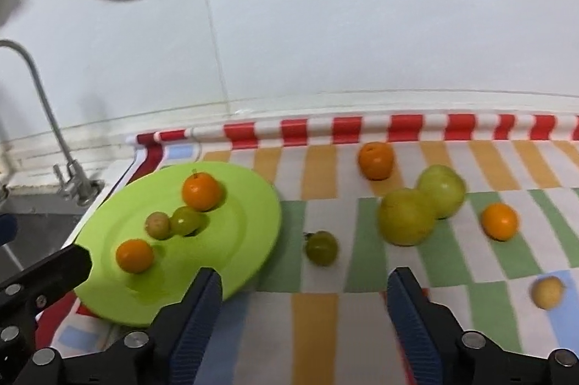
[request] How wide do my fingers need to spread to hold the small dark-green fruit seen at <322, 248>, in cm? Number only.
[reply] 2.8
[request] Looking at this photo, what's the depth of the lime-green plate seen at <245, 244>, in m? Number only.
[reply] 0.288
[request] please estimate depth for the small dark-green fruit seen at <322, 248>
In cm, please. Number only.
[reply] 26.6
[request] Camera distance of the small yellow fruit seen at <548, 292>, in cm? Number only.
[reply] 19.7
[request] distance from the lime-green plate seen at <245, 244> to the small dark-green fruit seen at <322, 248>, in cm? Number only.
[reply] 6.9
